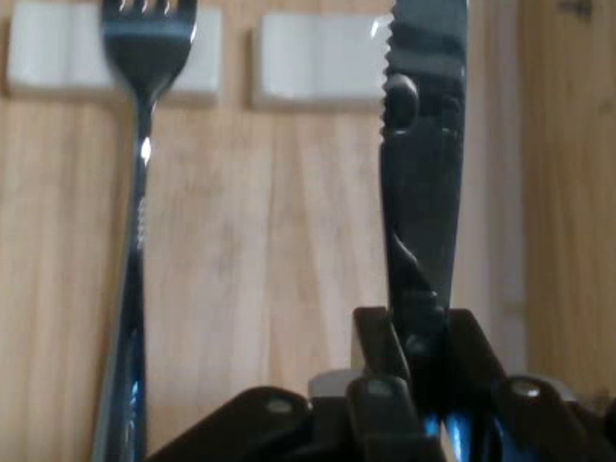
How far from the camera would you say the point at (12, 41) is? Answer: roughly 31.8 cm
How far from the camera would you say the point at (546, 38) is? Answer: roughly 34.6 cm
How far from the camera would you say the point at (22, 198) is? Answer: roughly 32.5 cm
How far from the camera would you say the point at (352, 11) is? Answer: roughly 35.5 cm
